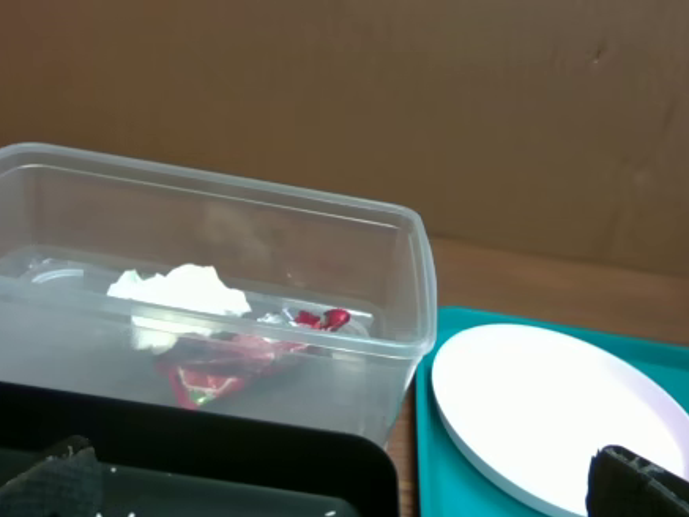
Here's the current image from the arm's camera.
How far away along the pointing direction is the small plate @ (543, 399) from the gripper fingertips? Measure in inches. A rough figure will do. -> 9 inches
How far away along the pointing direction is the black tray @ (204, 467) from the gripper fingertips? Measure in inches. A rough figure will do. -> 5 inches
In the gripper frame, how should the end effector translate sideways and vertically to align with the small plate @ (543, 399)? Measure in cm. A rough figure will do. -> right: 14 centimeters and down: 17 centimeters
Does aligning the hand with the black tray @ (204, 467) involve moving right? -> no
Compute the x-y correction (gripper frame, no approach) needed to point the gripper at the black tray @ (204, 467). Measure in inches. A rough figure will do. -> left: 3 inches and down: 5 inches
